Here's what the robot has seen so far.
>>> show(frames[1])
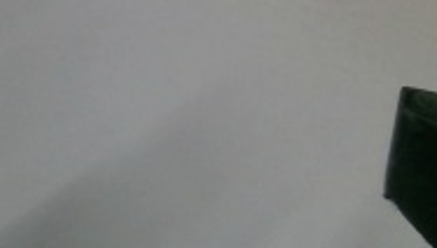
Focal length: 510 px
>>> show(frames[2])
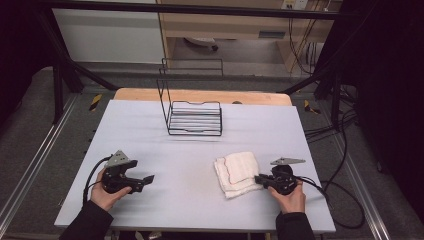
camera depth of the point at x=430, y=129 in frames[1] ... 8.9 centimeters
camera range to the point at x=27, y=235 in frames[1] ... 13.1 centimeters
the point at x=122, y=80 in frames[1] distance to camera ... 16.5 centimeters
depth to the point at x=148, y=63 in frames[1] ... 17.1 centimeters
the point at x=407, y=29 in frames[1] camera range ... 21.5 centimeters
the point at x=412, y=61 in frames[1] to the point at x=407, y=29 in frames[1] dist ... 1.7 centimeters
